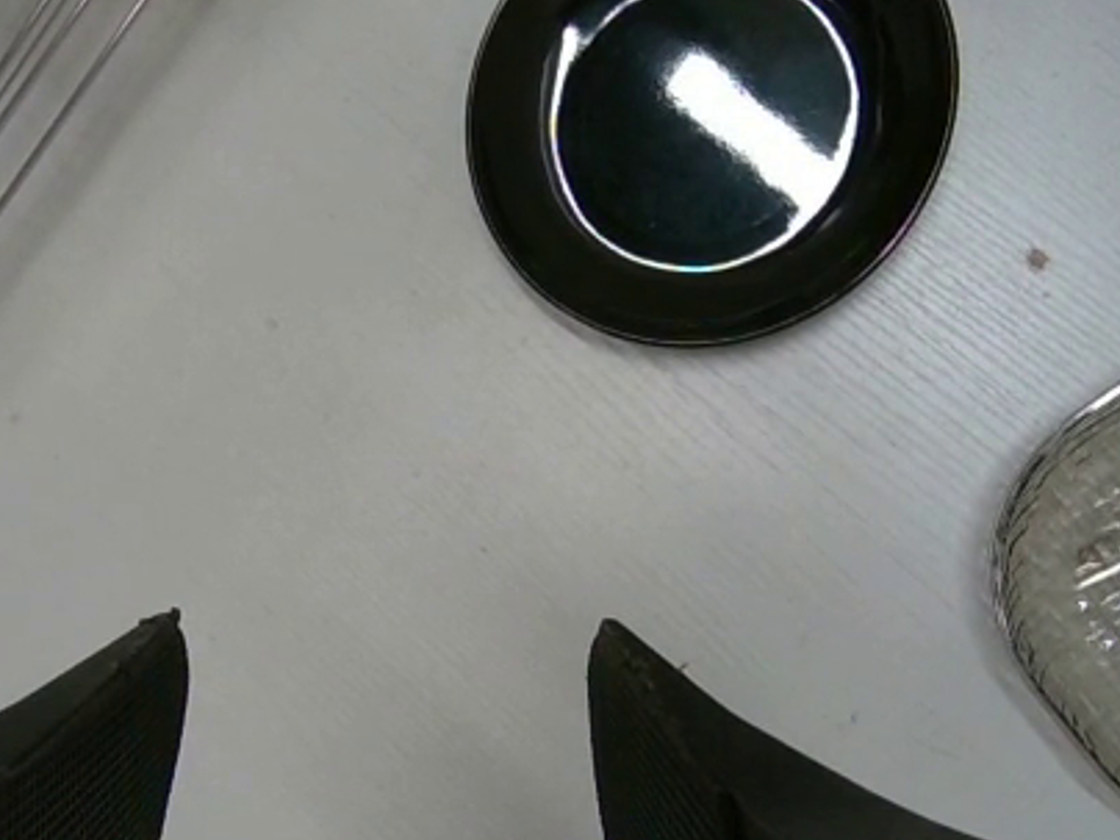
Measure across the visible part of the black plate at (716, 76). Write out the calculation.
Real span ~ 15.0 cm
Opposite edges: (469, 102), (955, 102)
Apparent span = 955 - 469 = 486 px
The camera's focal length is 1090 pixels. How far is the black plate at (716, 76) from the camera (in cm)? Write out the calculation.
Distance from the camera = focal length * real span / apparent span = 1090 * 15.0 / 486 = 33.6 cm
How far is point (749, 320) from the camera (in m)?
0.338
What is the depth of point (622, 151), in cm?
35.8
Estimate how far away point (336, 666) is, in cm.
40.5
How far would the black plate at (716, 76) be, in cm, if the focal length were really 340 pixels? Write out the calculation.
Distance from the camera = focal length * real span / apparent span = 340 * 15.0 / 486 = 10.5 cm
